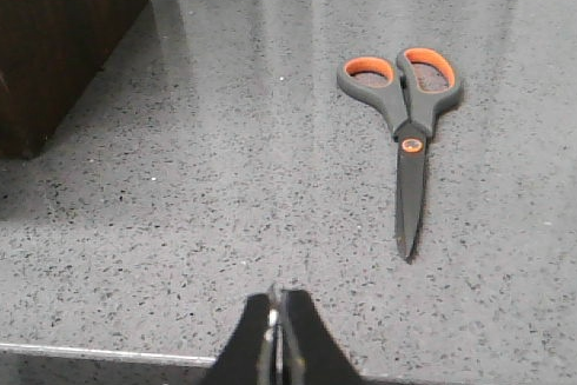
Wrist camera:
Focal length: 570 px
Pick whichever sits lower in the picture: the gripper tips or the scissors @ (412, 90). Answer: In the picture, the gripper tips appear lower than the scissors @ (412, 90).
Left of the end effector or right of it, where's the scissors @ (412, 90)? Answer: Pretty sure it's right.
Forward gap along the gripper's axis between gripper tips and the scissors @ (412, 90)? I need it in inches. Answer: Approximately 10.3 in.
